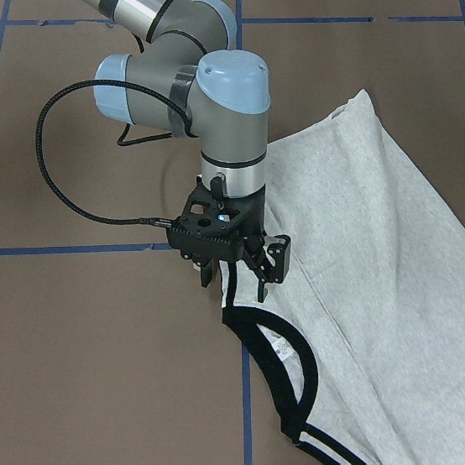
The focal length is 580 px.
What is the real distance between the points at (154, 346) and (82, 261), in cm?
15.8
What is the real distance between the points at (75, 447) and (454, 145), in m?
0.683
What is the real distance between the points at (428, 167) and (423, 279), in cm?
17.8
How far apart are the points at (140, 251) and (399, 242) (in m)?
0.371
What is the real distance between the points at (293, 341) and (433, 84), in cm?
47.9
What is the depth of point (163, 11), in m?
0.708
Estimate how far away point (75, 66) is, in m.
0.943
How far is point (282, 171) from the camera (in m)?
0.876
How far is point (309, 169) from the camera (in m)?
0.877
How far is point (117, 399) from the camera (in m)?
0.743
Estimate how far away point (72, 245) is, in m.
0.821
